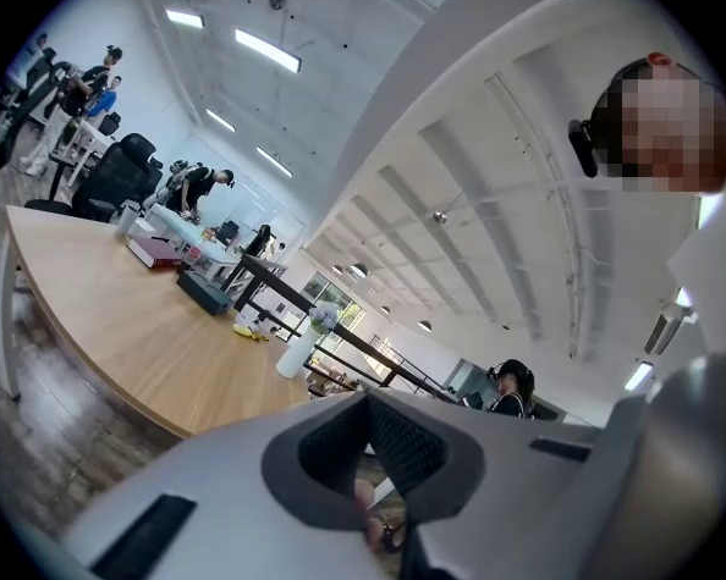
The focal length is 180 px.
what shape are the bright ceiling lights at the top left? they're long, thin rectangles.
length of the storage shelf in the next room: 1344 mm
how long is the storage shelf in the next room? the storage shelf in the next room is 1344 mm long.
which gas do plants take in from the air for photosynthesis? plants take in carbon dioxide for photosynthesis.
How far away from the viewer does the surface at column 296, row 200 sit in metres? about 5.33 m
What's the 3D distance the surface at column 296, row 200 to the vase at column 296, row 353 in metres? about 5.81 m
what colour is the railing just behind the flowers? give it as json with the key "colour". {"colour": "black"}
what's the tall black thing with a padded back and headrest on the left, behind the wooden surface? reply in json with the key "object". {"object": "office chair"}
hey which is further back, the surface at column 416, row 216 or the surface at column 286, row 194 the surface at column 286, row 194
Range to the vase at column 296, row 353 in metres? about 0.73 m
